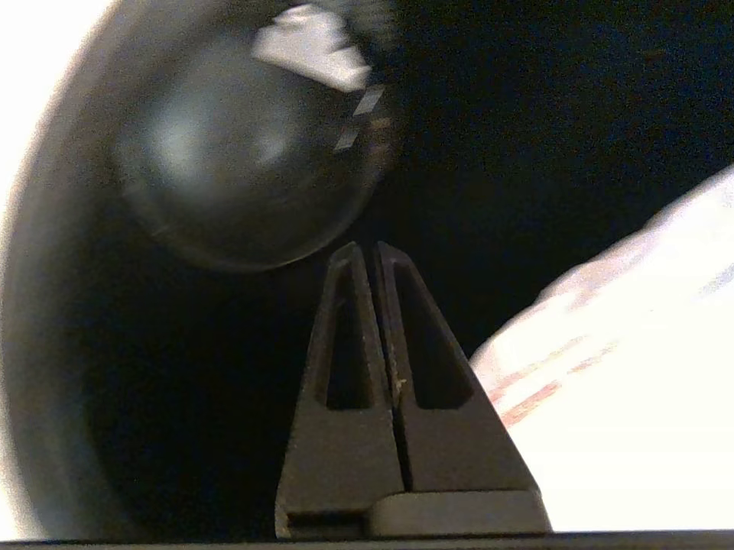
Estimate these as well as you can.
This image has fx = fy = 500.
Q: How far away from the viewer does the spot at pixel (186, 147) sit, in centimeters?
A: around 34.9 cm
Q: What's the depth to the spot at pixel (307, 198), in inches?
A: around 15.0 in
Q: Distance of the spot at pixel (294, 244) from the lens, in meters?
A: around 0.375 m
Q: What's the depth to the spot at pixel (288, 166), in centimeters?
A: around 37.7 cm
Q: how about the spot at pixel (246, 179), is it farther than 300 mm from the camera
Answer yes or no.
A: yes
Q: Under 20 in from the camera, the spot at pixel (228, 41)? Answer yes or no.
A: yes
